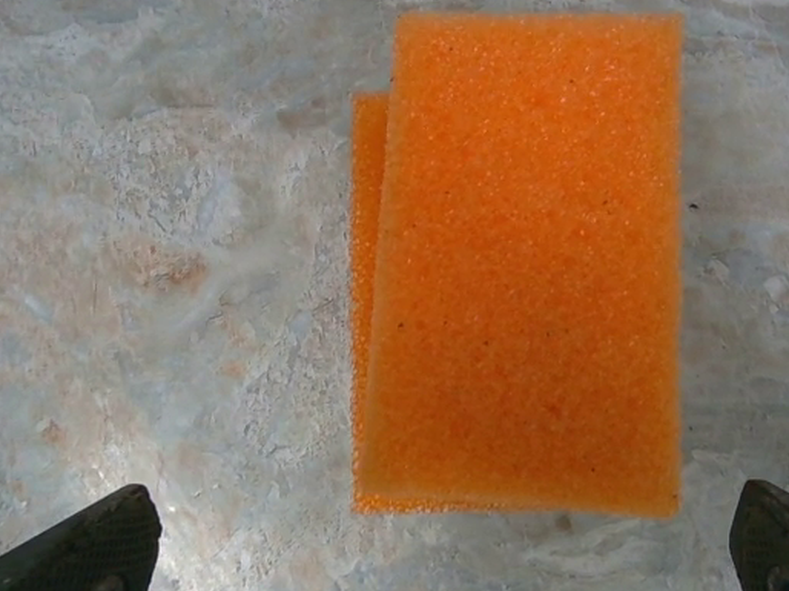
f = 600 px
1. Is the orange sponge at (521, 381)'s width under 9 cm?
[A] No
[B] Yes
[B] Yes
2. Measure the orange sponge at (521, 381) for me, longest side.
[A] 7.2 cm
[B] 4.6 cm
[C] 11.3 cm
[C] 11.3 cm
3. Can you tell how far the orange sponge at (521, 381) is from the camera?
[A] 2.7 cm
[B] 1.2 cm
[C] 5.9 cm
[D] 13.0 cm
[D] 13.0 cm
